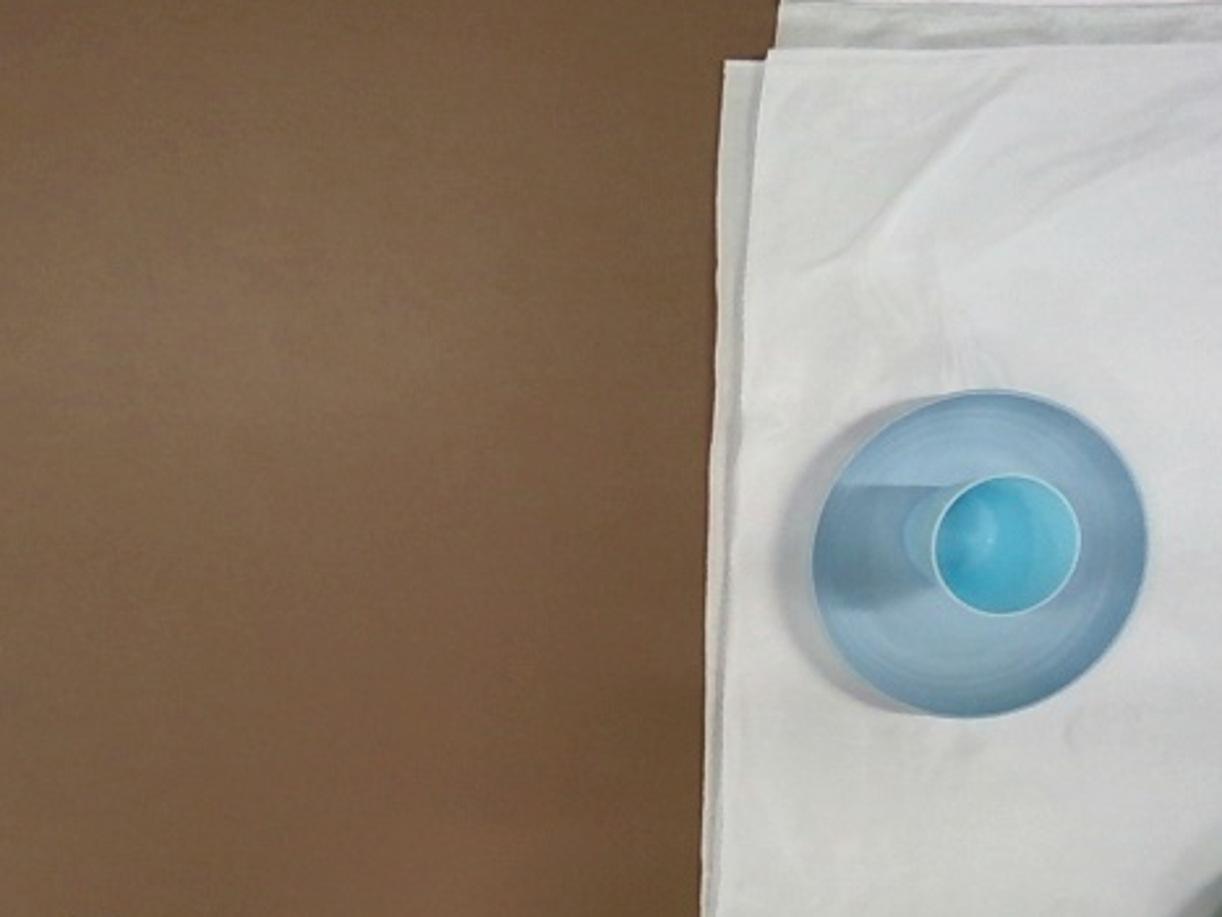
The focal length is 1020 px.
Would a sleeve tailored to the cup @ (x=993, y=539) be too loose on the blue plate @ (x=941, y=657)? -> No.
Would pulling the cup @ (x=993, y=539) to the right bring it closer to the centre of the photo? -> No.
